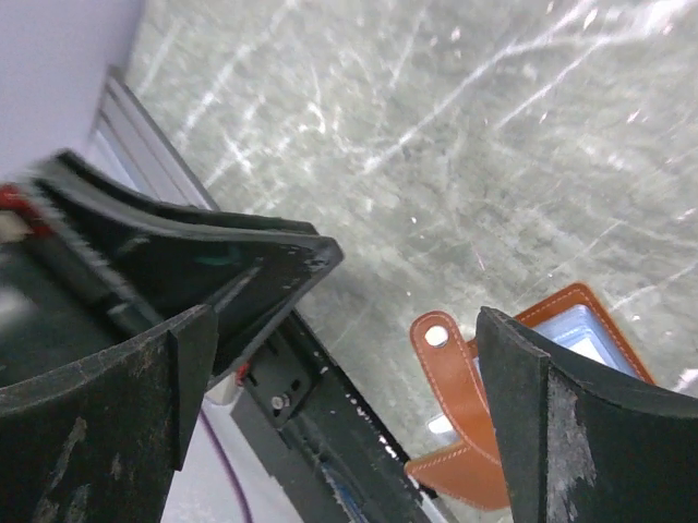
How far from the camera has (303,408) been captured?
355 millimetres

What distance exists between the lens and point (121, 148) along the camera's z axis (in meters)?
0.498

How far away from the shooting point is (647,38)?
19.3 centimetres

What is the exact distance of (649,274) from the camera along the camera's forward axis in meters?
0.202

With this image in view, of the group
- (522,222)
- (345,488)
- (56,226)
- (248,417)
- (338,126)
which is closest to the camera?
(56,226)

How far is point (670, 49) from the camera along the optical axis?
188 mm

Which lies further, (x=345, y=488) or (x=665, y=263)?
(x=345, y=488)

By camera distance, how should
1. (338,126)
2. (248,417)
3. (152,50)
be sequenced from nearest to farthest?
(338,126) → (248,417) → (152,50)

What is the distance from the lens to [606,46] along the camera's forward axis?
0.203 m

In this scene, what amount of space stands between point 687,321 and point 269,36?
0.311 m

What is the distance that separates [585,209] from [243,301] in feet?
0.527

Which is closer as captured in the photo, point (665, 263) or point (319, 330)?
point (665, 263)

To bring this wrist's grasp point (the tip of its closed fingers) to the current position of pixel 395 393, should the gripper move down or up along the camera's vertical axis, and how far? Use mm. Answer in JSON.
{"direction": "down", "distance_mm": 66}

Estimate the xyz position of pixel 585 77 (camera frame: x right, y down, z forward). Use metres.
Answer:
(0.108, -0.084, 0.210)

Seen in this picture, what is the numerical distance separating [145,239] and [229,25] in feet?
0.858

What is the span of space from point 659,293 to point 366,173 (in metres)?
0.172

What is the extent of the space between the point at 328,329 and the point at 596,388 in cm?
26.3

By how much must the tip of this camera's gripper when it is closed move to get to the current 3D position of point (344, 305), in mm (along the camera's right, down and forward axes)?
(-2, 12, 172)

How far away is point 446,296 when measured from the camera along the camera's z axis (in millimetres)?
269

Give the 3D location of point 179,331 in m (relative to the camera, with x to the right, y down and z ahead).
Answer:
(-0.045, 0.019, 0.126)

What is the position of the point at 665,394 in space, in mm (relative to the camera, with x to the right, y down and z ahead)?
(51, 22, 74)

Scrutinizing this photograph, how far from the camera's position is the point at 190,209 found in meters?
0.218

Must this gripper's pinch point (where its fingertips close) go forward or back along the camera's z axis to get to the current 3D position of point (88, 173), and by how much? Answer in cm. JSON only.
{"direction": "forward", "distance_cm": 4.7}

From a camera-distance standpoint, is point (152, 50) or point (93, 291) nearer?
point (93, 291)

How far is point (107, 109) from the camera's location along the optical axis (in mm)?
509

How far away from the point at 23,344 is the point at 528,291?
217mm

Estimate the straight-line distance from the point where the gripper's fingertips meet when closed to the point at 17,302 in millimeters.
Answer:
113
